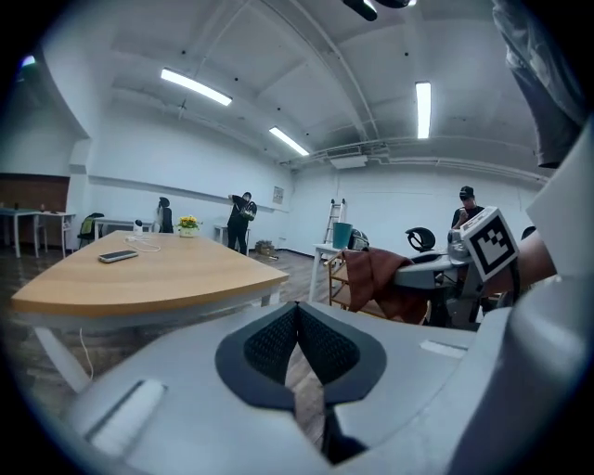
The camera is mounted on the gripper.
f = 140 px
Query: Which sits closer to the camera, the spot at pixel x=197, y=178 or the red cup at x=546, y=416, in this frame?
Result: This photo doesn't show any red cup.
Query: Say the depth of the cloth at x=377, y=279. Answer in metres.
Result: 0.19 m, roughly.
